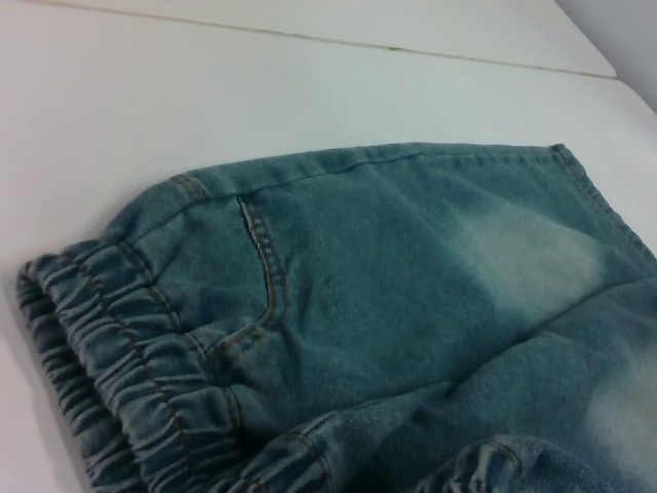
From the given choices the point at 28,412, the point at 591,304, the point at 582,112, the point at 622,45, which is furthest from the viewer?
the point at 622,45

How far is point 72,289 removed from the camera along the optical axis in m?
0.235

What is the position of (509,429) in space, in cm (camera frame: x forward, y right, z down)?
(29.8, 8.9, 8.5)

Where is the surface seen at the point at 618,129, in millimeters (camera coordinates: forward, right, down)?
(712, 334, -135)

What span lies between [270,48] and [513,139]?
23.9 cm

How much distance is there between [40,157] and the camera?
0.282m

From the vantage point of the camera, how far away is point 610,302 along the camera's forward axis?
16.47 inches

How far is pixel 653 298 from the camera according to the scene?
0.467 m

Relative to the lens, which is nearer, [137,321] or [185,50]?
[137,321]

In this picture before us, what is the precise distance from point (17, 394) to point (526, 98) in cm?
55.2

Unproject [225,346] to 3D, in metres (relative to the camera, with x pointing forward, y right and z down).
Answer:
(0.253, -0.039, 0.039)

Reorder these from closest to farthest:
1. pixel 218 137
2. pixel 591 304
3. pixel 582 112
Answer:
pixel 218 137 < pixel 591 304 < pixel 582 112

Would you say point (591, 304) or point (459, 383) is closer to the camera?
point (459, 383)

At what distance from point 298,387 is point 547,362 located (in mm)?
145

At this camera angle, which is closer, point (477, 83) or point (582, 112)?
point (477, 83)

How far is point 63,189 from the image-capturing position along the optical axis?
0.912ft

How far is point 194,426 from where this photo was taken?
0.224 metres

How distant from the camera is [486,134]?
533 mm

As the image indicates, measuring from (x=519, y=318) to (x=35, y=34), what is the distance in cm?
31.8

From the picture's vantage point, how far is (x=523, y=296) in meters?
0.406

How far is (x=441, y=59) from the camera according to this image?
1.904 feet

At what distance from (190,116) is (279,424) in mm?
187

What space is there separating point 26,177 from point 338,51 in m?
0.283
